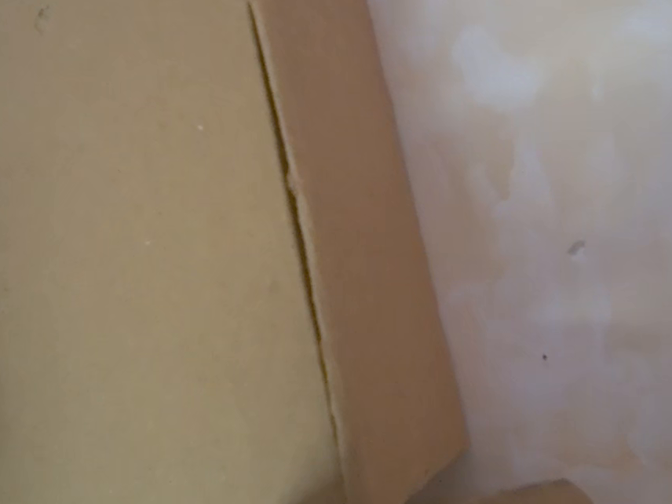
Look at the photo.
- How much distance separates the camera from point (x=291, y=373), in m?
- 0.097 m
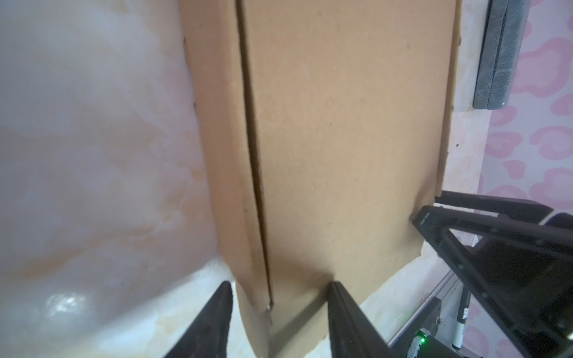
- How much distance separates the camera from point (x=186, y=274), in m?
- 0.105 m
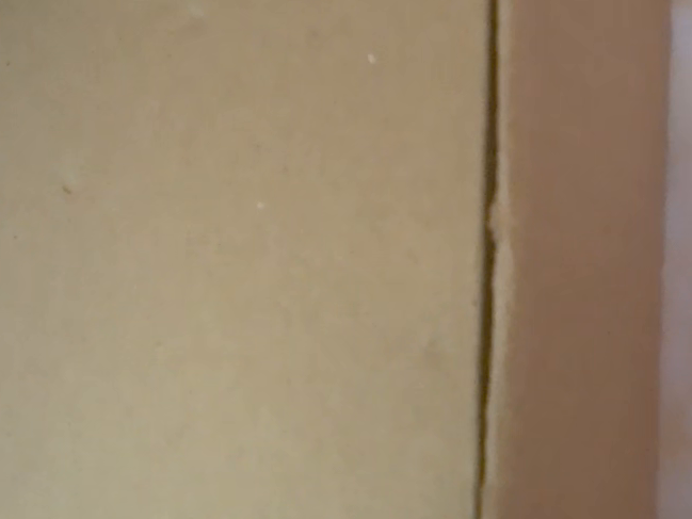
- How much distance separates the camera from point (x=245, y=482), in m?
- 0.108 m
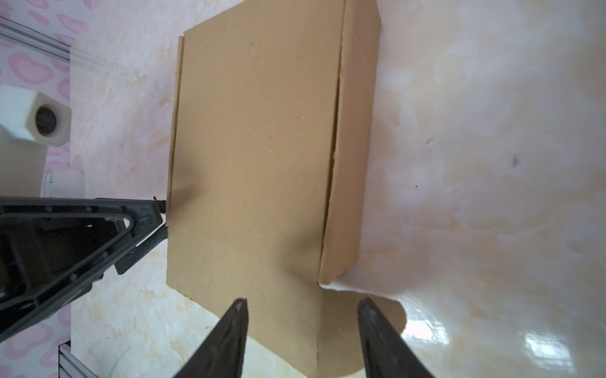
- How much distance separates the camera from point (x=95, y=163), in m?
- 0.426 m
